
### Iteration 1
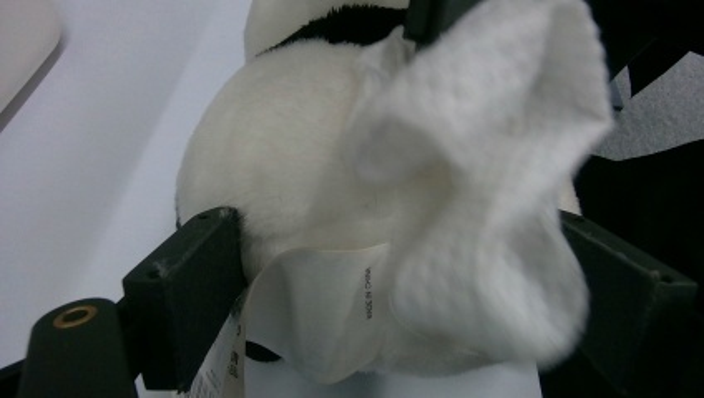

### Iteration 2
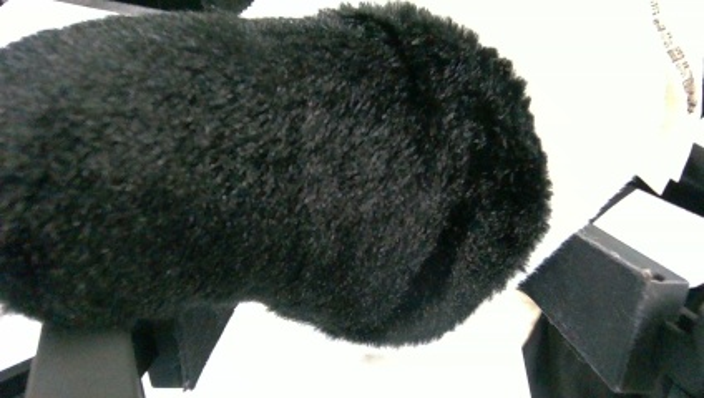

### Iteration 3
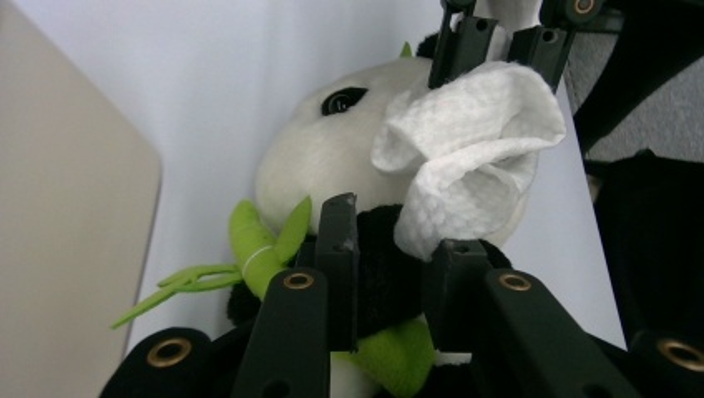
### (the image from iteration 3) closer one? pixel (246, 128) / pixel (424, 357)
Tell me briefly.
Pixel (424, 357), I think.

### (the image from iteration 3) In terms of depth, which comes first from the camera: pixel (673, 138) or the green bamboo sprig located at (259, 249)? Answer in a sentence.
That's the green bamboo sprig located at (259, 249).

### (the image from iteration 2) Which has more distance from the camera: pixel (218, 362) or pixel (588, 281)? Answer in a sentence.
The more distant is pixel (218, 362).

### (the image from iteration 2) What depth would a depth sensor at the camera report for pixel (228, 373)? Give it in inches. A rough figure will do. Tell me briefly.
Roughly 8 inches.

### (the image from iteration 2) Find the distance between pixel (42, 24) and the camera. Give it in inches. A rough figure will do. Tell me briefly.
Maybe 14 inches.

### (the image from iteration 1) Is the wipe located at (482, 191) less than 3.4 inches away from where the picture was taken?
Yes.

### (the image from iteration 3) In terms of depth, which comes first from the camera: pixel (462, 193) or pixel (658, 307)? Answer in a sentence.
Pixel (462, 193) is nearer the lens.

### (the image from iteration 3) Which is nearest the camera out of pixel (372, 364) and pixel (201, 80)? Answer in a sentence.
Pixel (372, 364) is closest.

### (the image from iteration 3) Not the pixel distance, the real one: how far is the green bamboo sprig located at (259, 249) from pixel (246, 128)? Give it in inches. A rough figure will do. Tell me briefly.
Best guess: 6 inches.

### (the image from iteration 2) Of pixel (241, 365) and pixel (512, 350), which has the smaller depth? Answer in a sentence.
The closer one is pixel (241, 365).

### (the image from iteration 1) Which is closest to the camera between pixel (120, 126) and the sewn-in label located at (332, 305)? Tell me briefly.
Going with the sewn-in label located at (332, 305).

